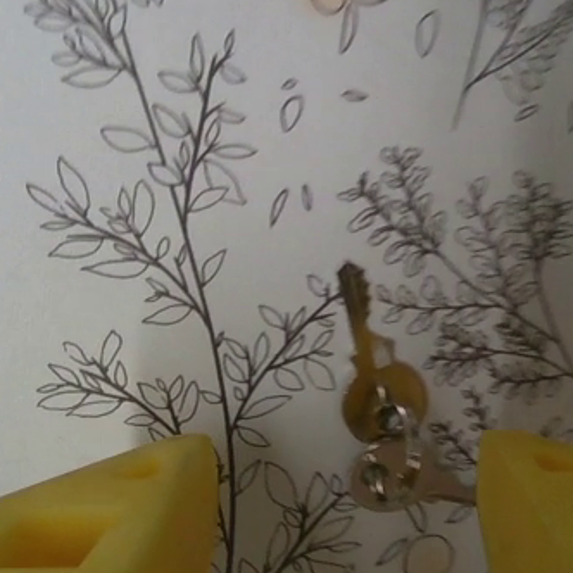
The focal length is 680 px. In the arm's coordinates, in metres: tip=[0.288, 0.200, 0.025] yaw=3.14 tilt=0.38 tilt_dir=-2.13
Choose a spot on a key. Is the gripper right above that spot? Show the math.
Key: pixel (387, 382)
Going straight down, the gripper lands at: (327, 421)
Error right in the picture ≈ 0.010 m
Error up in the picture ≈ 0.006 m
Picture right, in the arm's axes = (cos(yaw), sin(yaw)) = (cos(3.14), sin(3.14)) = (-1.000, 0.002)
Picture up, in the arm's axes = (-sin(yaw), cos(yaw)) = (-0.002, -1.000)
Move = error right * picture right + error up * picture up = 0.010 * (-1.000, 0.002) + 0.006 * (-0.002, -1.000) = (-0.010, -0.006) m
New position = tip + move = (0.288, 0.200) + (-0.010, -0.006) = (0.278, 0.194) m
Distance to move = sqrt((-0.010)^2 + (-0.006)^2) = 0.012 m
Lined up (within 0.02 m)? 0.012 < 0.02, so yes
